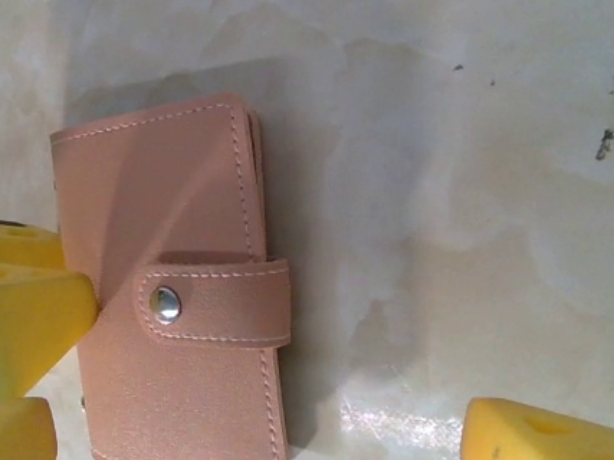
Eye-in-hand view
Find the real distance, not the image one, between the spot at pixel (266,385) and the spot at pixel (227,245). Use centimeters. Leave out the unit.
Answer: 3.7
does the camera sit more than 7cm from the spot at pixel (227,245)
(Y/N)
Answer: Y
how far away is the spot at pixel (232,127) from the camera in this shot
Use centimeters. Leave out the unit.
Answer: 13.9
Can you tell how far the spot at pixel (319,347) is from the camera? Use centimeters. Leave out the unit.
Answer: 15.3
